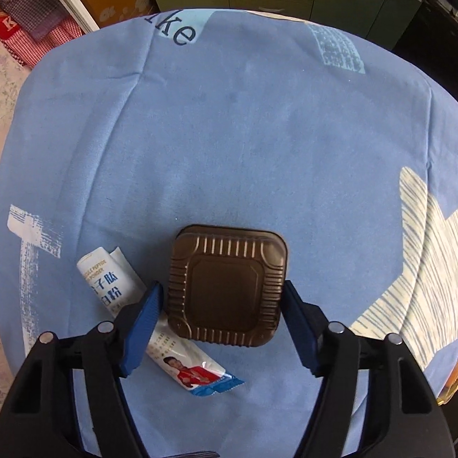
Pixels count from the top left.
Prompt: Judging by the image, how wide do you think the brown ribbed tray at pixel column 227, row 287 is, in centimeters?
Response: I'd put it at 5.5 centimeters.

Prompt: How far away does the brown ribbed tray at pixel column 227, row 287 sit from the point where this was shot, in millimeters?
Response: It's roughly 100 millimeters from the lens.

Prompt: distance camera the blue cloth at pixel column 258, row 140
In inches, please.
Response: Depth: 5.1 inches.

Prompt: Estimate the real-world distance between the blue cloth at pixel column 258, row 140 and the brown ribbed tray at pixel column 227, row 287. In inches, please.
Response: They're about 3.6 inches apart.

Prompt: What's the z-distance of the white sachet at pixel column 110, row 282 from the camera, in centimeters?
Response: The depth is 10.5 centimeters.

